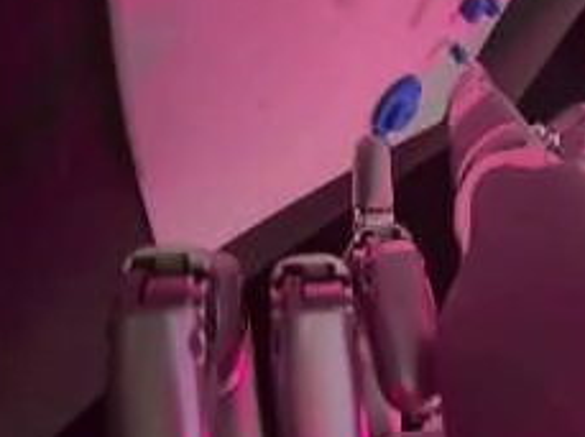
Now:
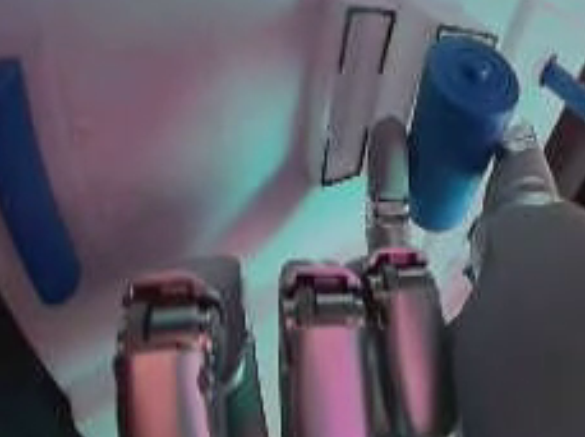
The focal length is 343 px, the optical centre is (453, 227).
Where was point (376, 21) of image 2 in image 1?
out of view
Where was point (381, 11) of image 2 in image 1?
out of view
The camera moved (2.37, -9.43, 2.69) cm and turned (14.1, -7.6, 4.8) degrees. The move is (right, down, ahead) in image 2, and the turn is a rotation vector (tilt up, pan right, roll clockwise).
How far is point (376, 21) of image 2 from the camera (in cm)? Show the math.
Same point in image 1: out of view, so can't triangulate
Depth: about 9.9 cm
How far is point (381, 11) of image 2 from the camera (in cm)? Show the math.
Same point in image 1: out of view, so can't triangulate
Depth: about 9.8 cm
